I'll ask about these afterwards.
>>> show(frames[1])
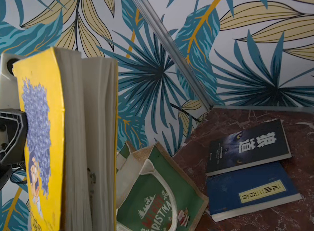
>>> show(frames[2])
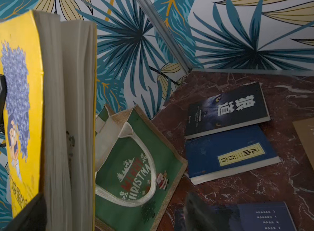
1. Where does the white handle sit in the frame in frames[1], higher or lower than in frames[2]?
lower
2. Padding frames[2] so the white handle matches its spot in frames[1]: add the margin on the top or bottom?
top
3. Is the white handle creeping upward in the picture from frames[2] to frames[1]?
no
